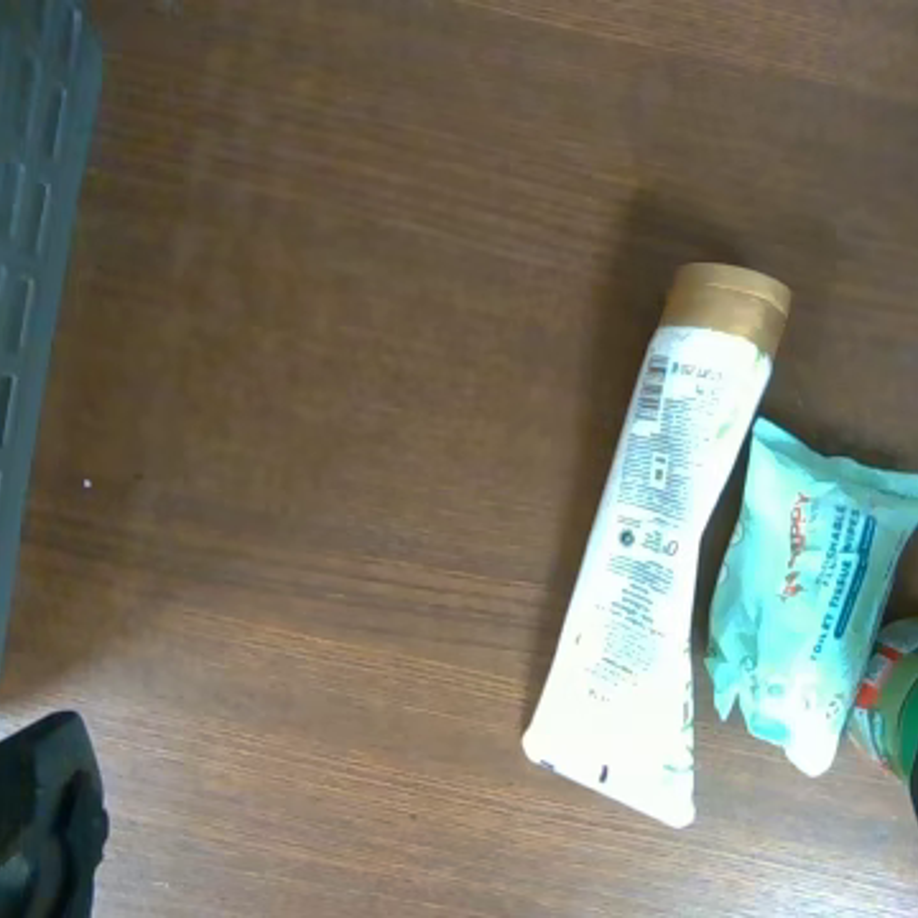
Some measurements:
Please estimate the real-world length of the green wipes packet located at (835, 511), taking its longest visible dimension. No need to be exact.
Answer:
about 11 cm
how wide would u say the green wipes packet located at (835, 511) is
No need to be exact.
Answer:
about 6 cm
